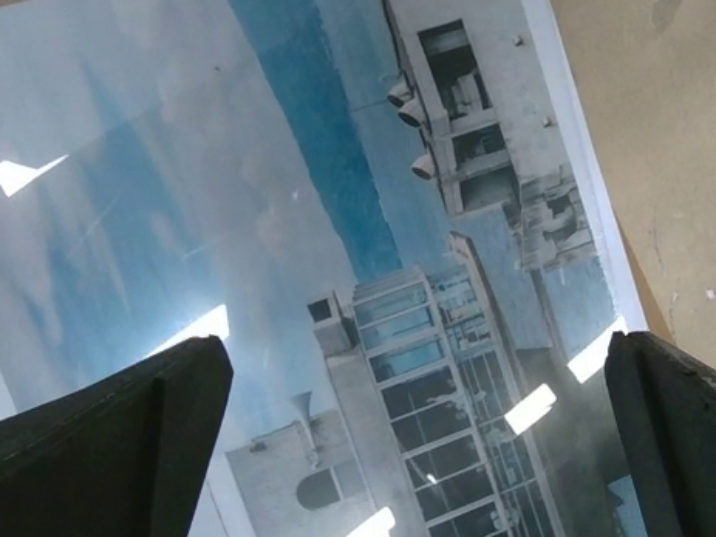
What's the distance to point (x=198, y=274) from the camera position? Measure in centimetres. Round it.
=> Roughly 31 centimetres
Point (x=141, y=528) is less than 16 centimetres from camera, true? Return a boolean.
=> True
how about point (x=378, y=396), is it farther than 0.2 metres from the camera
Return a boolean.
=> True
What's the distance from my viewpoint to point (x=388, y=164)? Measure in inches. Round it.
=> Roughly 12 inches
